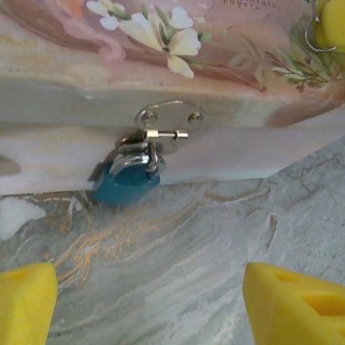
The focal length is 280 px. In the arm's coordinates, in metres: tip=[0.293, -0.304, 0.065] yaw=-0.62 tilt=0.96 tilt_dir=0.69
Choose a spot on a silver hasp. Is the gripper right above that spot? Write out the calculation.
Silver hasp: at (169, 121)
Where the gripper would land: (116, 290)
Offset right in the picture ≈ -0.004 m
Offset up in the picture ≈ 0.043 m
Picture right, in the arm's axes = (cos(yaw), sin(yaw)) = (cos(-0.62), sin(-0.62)) = (0.814, -0.581)
Picture up, in the arm's axes = (-sin(yaw), cos(yaw)) = (0.581, 0.814)
Move = offset right × picture right + offset up × picture up = -0.004 × (0.814, -0.581) + 0.043 × (0.581, 0.814) = (0.022, 0.037) m
New position = tip + move = (0.293, -0.304) + (0.022, 0.037) = (0.315, -0.267) m
Distance to move = √(0.022² + 0.037²) = 0.043 m
Lined up (within 0.02 m)? 0.043 ≥ 0.02, so no
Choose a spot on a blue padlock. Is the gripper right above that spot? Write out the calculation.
Blue padlock: at (126, 185)
Where the gripper would land: (116, 290)
Offset right in the picture ≈ -0.007 m (as if seen from straight overhead; perspective puts the point's pixel right of the landing spot)
Offset up in the picture ≈ 0.037 m
Picture right, in the arm's axes = (cos(yaw), sin(yaw)) = (cos(-0.62), sin(-0.62)) = (0.814, -0.581)
Picture up, in the arm's axes = (-sin(yaw), cos(yaw)) = (0.581, 0.814)
Move = offset right × picture right + offset up × picture up = -0.007 × (0.814, -0.581) + 0.037 × (0.581, 0.814) = (0.016, 0.034) m
New position = tip + move = (0.293, -0.304) + (0.016, 0.034) = (0.309, -0.270) m
Distance to move = √(0.016² + 0.034²) = 0.038 m
Lined up (within 0.02 m)? 0.038 ≥ 0.02, so no
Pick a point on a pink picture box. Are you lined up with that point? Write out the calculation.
Pink picture box: at (19, 80)
Where the gripper would land: (116, 290)
Offset right in the picture ≈ -0.045 m
Offset up in the picture ≈ 0.038 m
Picture right, in the arm's axes = (cos(yaw), sin(yaw)) = (cos(-0.62), sin(-0.62)) = (0.814, -0.581)
Picture up, in the arm's axes = (-sin(yaw), cos(yaw)) = (0.581, 0.814)
Move = offset right × picture right + offset up × picture up = -0.045 × (0.814, -0.581) + 0.038 × (0.581, 0.814) = (-0.015, 0.057) m
New position = tip + move = (0.293, -0.304) + (-0.015, 0.057) = (0.278, -0.247) m
Distance to move = √((-0.015)² + 0.057²) = 0.059 m
Lined up (within 0.02 m)? 0.059 ≥ 0.02, so no
